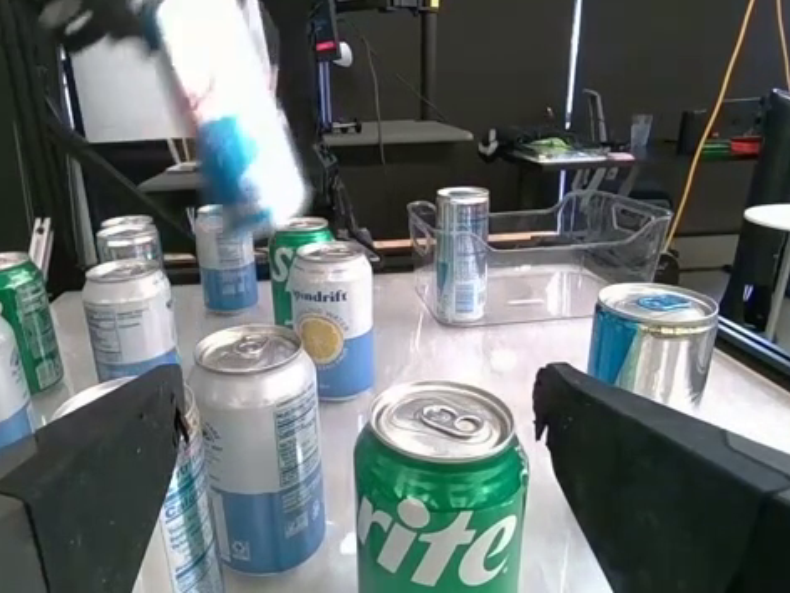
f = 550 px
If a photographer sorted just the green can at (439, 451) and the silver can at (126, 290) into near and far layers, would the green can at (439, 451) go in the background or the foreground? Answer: The foreground.
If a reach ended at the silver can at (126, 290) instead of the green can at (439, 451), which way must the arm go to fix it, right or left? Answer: Right.
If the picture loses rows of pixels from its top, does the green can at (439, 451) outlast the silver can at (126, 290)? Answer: Yes.
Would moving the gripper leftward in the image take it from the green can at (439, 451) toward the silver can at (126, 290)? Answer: Yes.
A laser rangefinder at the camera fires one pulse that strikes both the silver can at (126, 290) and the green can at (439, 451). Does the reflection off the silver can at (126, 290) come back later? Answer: Yes.
